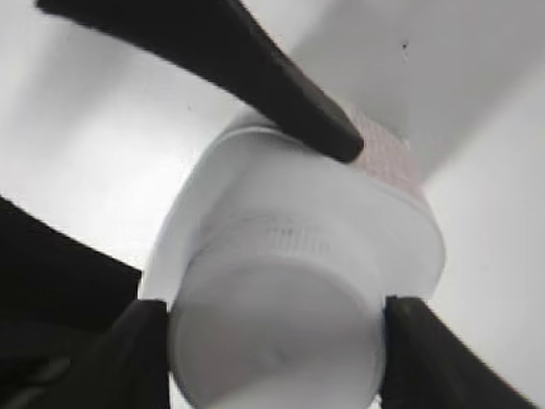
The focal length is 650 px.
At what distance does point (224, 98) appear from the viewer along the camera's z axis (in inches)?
8.79

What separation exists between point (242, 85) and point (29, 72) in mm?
141

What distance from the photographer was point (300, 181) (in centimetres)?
12.7

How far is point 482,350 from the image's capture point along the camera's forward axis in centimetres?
23.9

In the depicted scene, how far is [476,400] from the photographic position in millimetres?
83

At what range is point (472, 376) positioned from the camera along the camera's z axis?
0.089 m

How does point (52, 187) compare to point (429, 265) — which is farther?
point (52, 187)

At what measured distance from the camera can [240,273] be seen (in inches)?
4.26

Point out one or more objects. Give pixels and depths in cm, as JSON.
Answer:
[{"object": "white cap", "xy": [271, 381], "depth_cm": 11.3}]

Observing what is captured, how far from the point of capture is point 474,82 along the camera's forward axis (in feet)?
0.682

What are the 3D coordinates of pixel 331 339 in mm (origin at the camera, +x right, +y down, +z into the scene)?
(10, 23, 110)

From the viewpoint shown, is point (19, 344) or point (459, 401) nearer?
point (459, 401)

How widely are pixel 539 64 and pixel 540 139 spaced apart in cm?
2.4

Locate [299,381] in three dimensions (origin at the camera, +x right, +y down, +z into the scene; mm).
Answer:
(5, 31, 113)

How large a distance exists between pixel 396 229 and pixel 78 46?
14.5cm

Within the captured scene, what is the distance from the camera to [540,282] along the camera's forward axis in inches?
8.94

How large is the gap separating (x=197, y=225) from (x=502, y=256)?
13.4 centimetres

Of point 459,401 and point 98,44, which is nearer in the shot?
point 459,401
